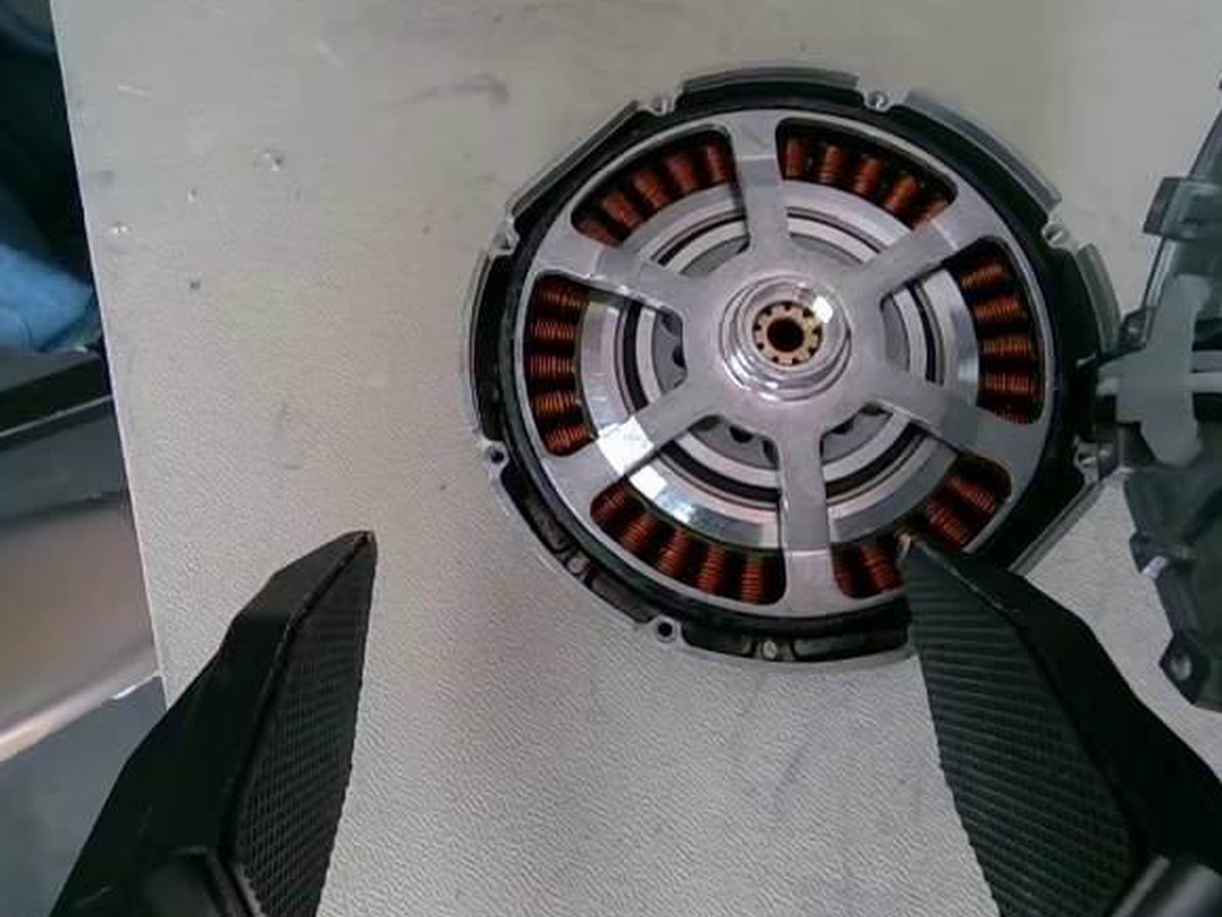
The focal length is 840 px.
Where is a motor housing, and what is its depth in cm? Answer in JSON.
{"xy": [789, 357], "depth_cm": 12.1}
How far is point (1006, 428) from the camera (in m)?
0.115
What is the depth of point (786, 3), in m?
0.170
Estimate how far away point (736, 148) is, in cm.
12.5
